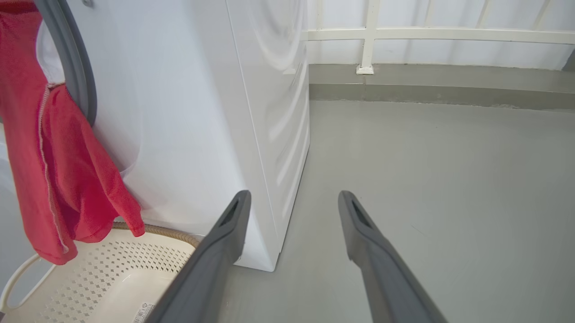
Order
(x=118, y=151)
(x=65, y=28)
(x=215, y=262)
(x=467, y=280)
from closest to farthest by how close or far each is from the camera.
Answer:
(x=215, y=262) < (x=65, y=28) < (x=118, y=151) < (x=467, y=280)

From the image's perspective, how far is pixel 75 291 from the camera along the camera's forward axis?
40.4 cm

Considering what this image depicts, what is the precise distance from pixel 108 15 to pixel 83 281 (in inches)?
19.05

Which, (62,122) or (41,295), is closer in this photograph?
(62,122)

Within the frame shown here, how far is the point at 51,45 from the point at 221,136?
204 millimetres

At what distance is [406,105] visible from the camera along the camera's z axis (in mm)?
918

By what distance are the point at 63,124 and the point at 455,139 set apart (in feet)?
3.130

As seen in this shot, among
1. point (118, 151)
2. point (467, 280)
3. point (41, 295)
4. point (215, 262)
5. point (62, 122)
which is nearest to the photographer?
point (215, 262)

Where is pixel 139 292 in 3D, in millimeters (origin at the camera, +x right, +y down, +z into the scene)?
(-310, 235, 457)

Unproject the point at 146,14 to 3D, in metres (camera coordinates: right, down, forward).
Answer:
(-0.096, -0.115, 0.147)

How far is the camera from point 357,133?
804mm

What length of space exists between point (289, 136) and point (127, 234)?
363 millimetres

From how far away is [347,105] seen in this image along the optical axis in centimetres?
96.6

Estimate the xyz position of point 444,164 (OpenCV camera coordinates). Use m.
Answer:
(0.471, -0.047, 0.646)

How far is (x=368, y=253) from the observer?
7.5 cm

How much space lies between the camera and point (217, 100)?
186mm

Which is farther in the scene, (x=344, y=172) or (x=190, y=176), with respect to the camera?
(x=344, y=172)

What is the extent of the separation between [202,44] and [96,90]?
0.162m

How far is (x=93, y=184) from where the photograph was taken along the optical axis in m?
0.284

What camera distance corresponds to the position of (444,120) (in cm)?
81.2

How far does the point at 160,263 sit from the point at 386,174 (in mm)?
615

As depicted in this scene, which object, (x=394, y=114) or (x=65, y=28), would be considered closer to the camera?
(x=65, y=28)

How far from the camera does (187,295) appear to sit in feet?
0.193
